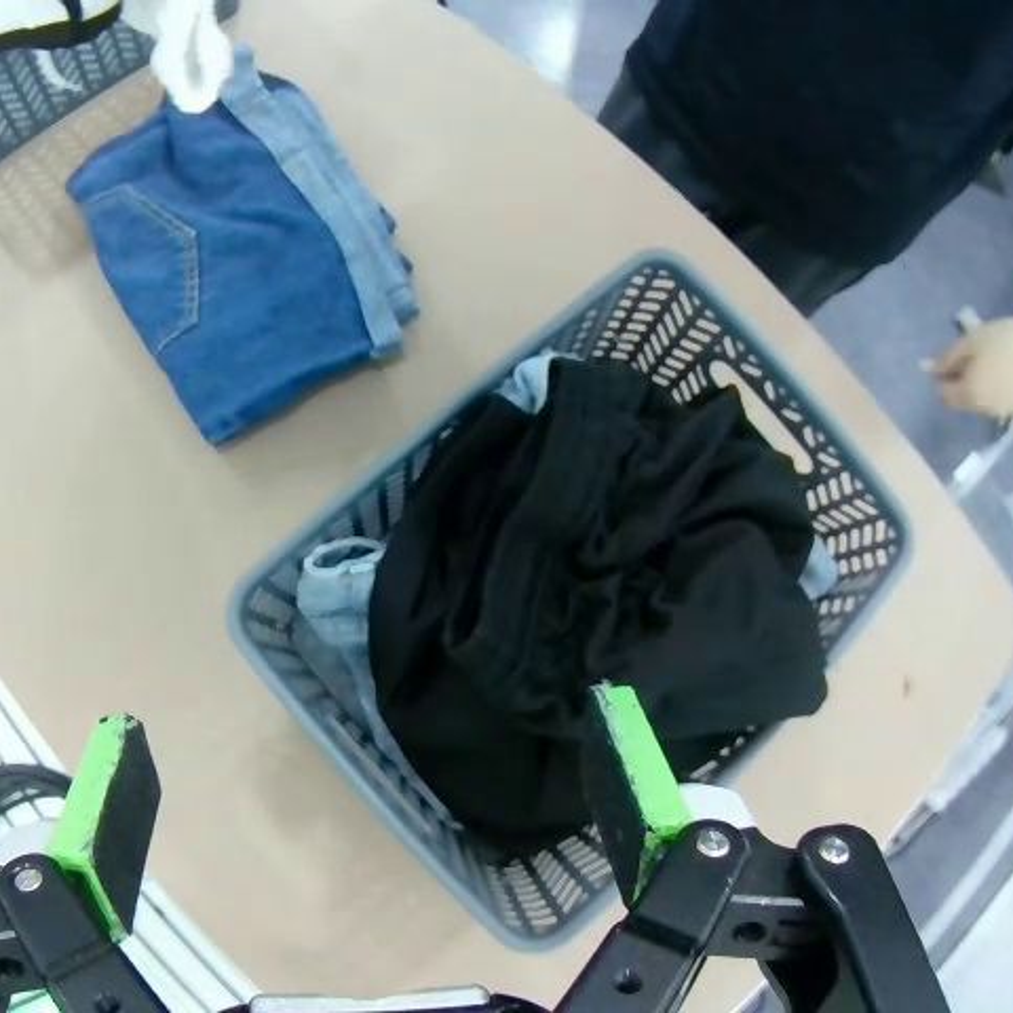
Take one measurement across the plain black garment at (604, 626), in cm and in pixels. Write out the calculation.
Actual size ≈ 19.6 cm
Opposite edges: (489, 398), (673, 761)
Size in pixels = √((673 − 489)² + (761 − 398)²) = 407 px
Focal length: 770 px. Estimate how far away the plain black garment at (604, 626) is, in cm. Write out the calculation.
Depth = focal length × actual size / size in pixels = 770 × 19.6 / 407 = 37.1 cm
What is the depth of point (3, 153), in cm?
51.7
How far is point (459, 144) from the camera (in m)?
0.534
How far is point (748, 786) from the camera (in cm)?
44.6
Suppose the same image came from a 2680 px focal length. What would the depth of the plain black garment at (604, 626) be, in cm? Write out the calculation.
Depth = focal length × actual size / size in pixels = 2680 × 19.6 / 407 = 129.1 cm
